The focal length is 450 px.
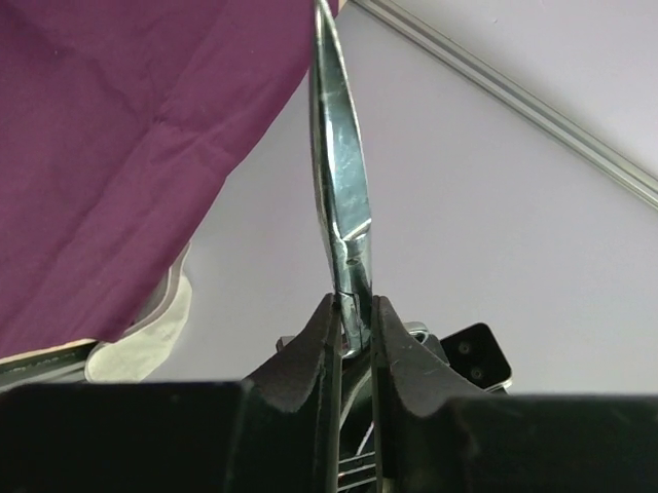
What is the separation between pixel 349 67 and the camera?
74.6 cm

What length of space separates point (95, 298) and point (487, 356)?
1.592 feet

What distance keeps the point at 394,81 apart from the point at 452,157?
0.162m

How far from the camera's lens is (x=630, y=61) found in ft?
2.026

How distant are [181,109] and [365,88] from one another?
0.362m

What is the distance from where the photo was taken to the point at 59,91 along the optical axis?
328 millimetres

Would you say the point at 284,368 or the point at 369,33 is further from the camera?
the point at 369,33

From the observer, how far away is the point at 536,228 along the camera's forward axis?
0.720 meters

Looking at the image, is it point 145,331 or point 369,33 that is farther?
point 369,33

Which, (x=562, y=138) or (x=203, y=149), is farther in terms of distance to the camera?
(x=562, y=138)

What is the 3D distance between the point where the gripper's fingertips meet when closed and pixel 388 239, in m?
0.585

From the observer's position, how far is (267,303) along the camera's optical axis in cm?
72.4

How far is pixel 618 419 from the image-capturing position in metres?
0.031

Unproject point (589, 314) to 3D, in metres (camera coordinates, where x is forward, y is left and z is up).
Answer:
(0.710, -0.434, -0.114)

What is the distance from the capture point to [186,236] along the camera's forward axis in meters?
0.681

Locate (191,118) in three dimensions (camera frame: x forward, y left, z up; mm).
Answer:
(506, 153, 143)

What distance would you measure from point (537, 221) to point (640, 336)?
259mm

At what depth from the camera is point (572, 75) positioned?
67.6 cm

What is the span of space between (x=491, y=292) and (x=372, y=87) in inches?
15.52

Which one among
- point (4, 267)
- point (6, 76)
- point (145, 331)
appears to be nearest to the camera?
point (6, 76)

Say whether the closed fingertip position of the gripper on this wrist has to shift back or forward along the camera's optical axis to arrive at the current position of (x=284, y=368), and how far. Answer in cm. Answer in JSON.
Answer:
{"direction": "back", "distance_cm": 6.1}

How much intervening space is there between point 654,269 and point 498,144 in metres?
0.339

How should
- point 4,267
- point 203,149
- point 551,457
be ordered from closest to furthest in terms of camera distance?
point 551,457 → point 4,267 → point 203,149

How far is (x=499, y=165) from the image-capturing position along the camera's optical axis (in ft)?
2.389

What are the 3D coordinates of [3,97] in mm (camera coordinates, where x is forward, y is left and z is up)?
(294, 207, 95)

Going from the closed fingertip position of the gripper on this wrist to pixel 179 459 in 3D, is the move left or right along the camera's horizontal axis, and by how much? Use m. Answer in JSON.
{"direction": "left", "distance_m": 0.021}

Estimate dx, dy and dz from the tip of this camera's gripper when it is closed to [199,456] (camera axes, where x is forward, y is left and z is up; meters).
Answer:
(-0.110, 0.020, 0.001)
